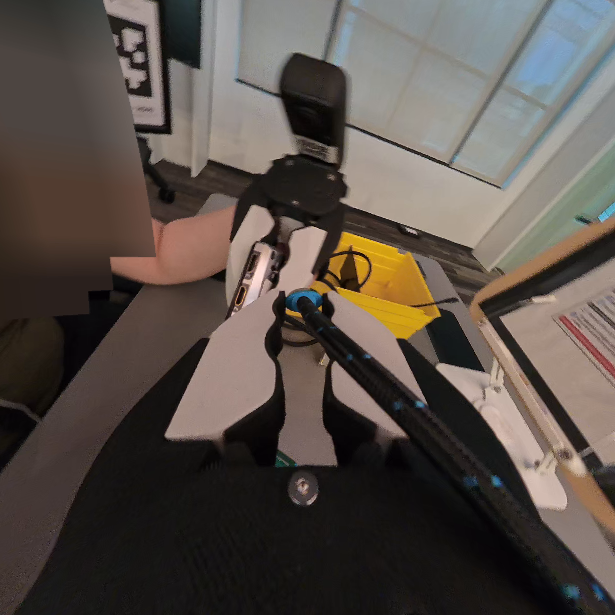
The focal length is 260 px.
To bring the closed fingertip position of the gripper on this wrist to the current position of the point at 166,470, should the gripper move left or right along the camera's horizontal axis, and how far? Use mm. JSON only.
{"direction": "left", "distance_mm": 30}

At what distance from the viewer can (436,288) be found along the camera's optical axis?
2.472 ft

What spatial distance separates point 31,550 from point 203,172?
286.2 centimetres

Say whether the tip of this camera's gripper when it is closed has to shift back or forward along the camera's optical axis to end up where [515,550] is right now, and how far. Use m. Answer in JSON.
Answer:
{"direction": "back", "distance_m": 0.100}

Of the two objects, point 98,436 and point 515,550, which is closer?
point 515,550

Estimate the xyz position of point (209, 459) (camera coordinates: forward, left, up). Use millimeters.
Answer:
(61, 23, -36)

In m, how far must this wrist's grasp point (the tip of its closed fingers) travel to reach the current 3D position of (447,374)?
0.477

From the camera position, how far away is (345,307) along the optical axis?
112 millimetres

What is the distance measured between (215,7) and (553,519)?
3188 mm

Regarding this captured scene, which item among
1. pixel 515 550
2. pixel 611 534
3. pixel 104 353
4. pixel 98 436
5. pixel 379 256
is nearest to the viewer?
pixel 515 550

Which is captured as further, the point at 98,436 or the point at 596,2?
the point at 596,2

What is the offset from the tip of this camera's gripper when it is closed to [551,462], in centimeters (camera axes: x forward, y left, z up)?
(21.6, -34.2, -22.3)

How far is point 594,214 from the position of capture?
3.109 meters

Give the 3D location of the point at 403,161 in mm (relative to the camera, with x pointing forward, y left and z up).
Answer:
(2670, -993, 1513)

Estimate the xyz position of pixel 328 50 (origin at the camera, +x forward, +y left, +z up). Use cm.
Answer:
(216.3, -17.3, 215.7)

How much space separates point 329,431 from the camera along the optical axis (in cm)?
7.8

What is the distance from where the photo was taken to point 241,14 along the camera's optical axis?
202.4cm

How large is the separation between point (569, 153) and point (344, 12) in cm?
242.2

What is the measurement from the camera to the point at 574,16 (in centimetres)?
204.1

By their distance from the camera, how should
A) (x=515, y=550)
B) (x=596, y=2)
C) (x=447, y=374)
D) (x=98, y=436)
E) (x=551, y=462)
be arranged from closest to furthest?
(x=515, y=550), (x=98, y=436), (x=551, y=462), (x=447, y=374), (x=596, y=2)

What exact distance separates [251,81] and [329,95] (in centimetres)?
289.1

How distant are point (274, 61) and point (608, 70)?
2843 mm

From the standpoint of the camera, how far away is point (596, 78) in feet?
7.306

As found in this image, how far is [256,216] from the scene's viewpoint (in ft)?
0.730

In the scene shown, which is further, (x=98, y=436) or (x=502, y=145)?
(x=502, y=145)

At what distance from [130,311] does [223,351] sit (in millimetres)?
389

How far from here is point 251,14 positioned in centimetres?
202.5
